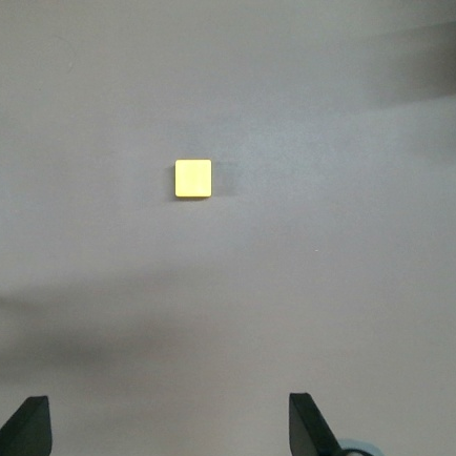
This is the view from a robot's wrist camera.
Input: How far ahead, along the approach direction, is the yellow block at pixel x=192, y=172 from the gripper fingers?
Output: 0.428 m
